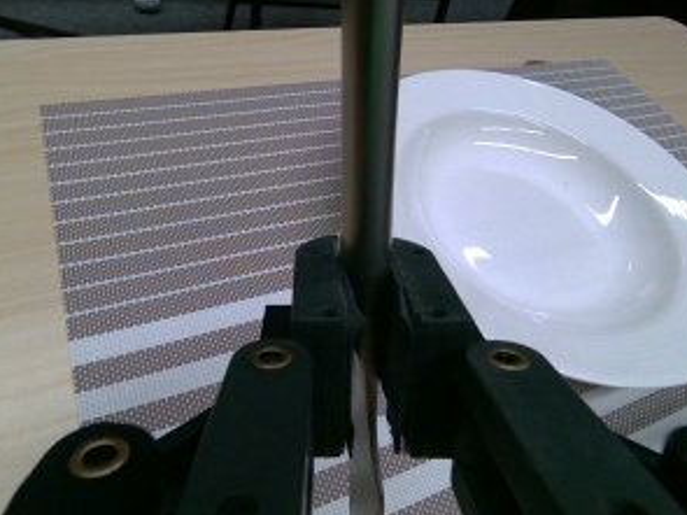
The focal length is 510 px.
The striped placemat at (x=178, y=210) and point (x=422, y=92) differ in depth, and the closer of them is the striped placemat at (x=178, y=210).
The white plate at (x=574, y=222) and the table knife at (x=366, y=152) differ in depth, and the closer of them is the table knife.
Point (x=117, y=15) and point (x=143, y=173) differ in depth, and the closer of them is point (x=143, y=173).
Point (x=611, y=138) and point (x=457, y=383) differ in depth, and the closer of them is point (x=457, y=383).
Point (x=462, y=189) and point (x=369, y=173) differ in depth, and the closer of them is point (x=369, y=173).
